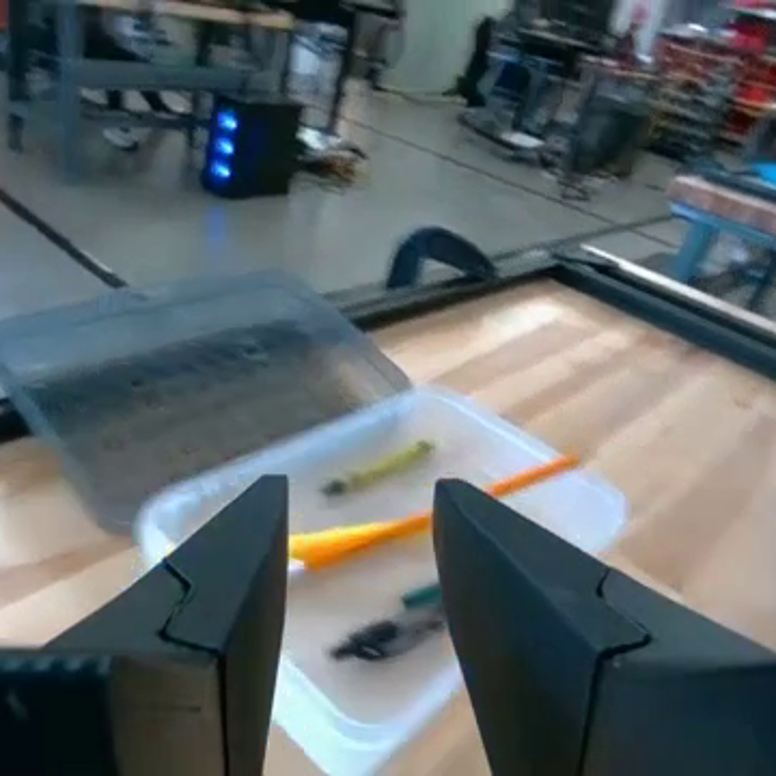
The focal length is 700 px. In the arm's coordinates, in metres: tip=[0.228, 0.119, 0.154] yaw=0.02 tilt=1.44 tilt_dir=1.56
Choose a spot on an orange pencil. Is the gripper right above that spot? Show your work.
Orange pencil: at (320, 548)
Where the gripper would land: below the picture
Gap right in the picture ≈ 0.024 m
Gap up in the picture ≈ 0.165 m
Picture right, in the arm's axes = (cos(yaw), sin(yaw)) = (cos(0.02), sin(0.02)) = (1.000, 0.020)
Picture up, in the arm's axes = (-sin(yaw), cos(yaw)) = (-0.020, 1.000)
Move = gap right × picture right + gap up × picture up = 0.024 × (1.000, 0.020) + 0.165 × (-0.020, 1.000) = (0.021, 0.165) m
Goal = tip + move = (0.228, 0.119) + (0.021, 0.165) = (0.249, 0.284) m
Distance to move = √(0.021² + 0.165²) = 0.166 m
Lined up (within 0.02 m)? 0.166 ≥ 0.02, so no
